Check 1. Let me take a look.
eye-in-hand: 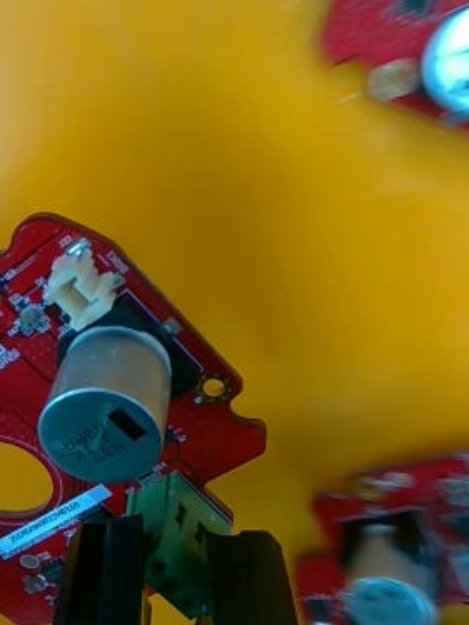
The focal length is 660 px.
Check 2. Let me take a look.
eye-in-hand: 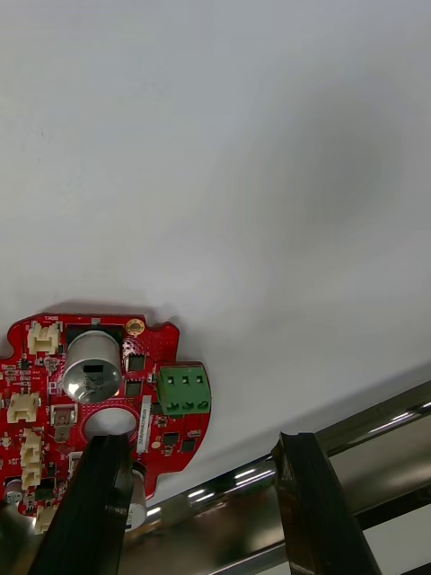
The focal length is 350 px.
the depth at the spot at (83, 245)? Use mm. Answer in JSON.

{"estimate_mm": 108}

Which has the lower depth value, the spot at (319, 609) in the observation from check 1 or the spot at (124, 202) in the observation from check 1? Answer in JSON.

{"estimate": "spot at (124, 202) in the observation from check 1"}

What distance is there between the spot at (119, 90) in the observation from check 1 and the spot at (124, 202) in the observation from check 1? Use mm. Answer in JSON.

{"estimate_mm": 22}

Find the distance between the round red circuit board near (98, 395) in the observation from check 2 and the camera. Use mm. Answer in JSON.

{"estimate_mm": 99}

